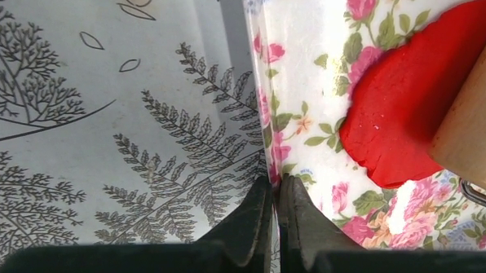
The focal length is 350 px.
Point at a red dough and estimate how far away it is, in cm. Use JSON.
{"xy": [408, 87], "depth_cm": 15.4}
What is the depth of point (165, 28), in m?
0.108
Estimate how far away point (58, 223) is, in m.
0.125
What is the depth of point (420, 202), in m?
0.203
